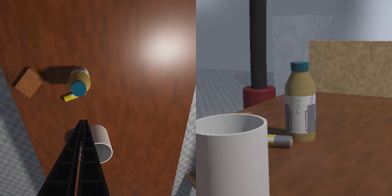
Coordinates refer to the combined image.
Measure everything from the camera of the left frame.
Camera-to-battery at (70, 97) range?
[A] 280.8 centimetres
[B] 141.9 centimetres
[C] 71.7 centimetres
[D] 36.3 centimetres
[D]
Which is the closer of the two, the mug at (100, 138) or the bottle at (79, 78)?
[A] the mug
[B] the bottle
[B]
As seen in the photo, which lies farther from the camera: pixel (26, 79) or pixel (137, 86)?
[A] pixel (26, 79)
[B] pixel (137, 86)
[B]
What's the z-distance of the block at (30, 82) from the camera?
[A] 157.5 centimetres
[B] 71.7 centimetres
[C] 32.6 centimetres
[C]
Depth reading at pixel (127, 6)?
[A] 30.7 centimetres
[B] 53.2 centimetres
[A]
What's the distance to pixel (157, 166) from the camera position?
[A] 55.3 centimetres
[B] 77.6 centimetres
[A]
Which of pixel (166, 2) and pixel (21, 143) is at the greater distance from the camera?
[A] pixel (166, 2)
[B] pixel (21, 143)
[B]
